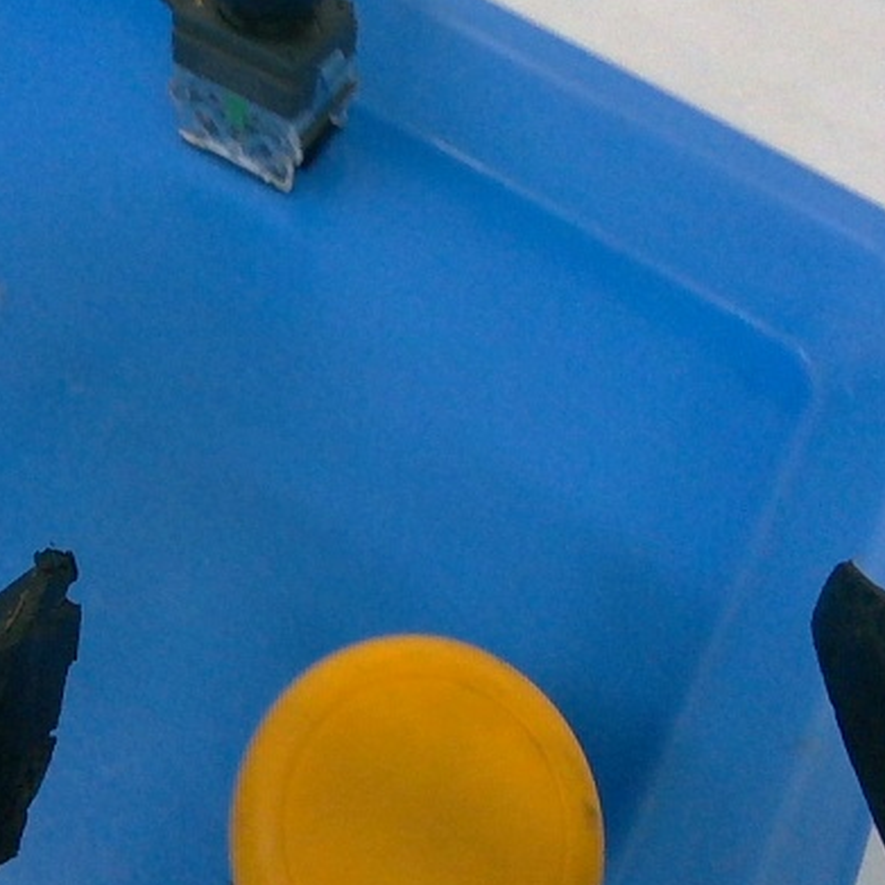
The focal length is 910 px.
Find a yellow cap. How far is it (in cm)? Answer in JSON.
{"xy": [417, 782], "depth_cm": 9.3}
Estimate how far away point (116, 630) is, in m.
0.17
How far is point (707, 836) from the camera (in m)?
0.15
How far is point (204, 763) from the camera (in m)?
0.16
